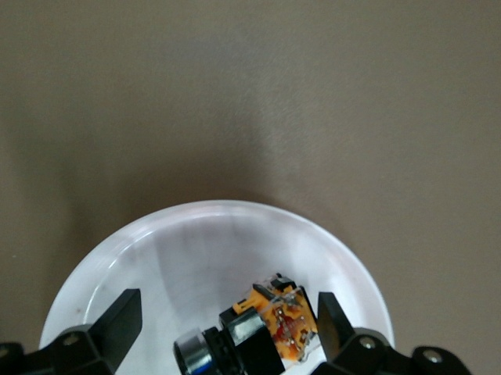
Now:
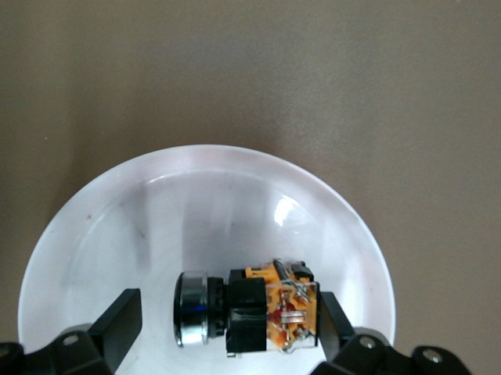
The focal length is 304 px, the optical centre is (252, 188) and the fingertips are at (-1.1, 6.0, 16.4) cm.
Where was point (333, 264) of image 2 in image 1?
[310, 267]
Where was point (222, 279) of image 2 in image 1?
[216, 327]
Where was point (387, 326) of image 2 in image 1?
[379, 309]
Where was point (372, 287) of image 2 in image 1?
[354, 277]
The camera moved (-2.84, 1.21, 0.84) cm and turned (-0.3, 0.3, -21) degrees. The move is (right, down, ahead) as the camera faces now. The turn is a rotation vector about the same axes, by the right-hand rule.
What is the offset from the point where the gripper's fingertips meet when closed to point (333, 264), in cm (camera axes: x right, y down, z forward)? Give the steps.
Same point in image 1: (310, 267)
Lens distortion: small
Corrected for the turn = (310, 267) rotated by (0.3, -0.3, 21) degrees = (277, 280)
Shift in x = 277 − 333 = -56 px
Pixels from centre = 277 − 252 = 25 px
Depth = (focal length × move right − pixels from centre × move ahead) / shift = (304 × (-2.84) − 25 × 0.84) / (-56) = (-863.36 − 21) / (-56) = -884.36 / (-56) = 15.8 cm
Right of the camera = (x − centre x) × depth / focal length = (333 − 252) × 15.8 / 304 = 4.2 cm
Down from the camera = (y − centre y) × depth / focal length = (264 − 188) × 15.8 / 304 = 3.9 cm
From the fingertips = (right, down, depth) − fingertips = (4.2, 3.9, 15.8) − (-1.1, 6.0, 16.4) = (5.3, -2.1, -0.6) cm
Would the fingertips close on that exact spot? no
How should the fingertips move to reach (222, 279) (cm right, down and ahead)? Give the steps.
Same point in image 1: (216, 327)
Lens distortion: small
Corrected for the turn = (216, 327) rotated by (0.3, -0.3, 21) degrees = (167, 303)
Shift in x = 167 − 222 = -55 px
Pixels from centre = 167 − 252 = -85 px
Depth = (focal length × move right − pixels from centre × move ahead) / shift = (304 × (-2.84) − (-85) × 0.84) / (-55) = (-863.36 − (-71.4)) / (-55) = -791.96 / (-55) = 14.4 cm
Right of the camera = (x − centre x) × depth / focal length = (222 − 252) × 14.4 / 304 = -1.4 cm
Down from the camera = (y − centre y) × depth / focal length = (279 − 188) × 14.4 / 304 = 4.3 cm
From the fingertips = (right, down, depth) − fingertips = (-1.4, 4.3, 14.4) − (-1.1, 6.0, 16.4) = (-0.3, -1.7, -2.0) cm
Would the fingertips close on that exact spot? no
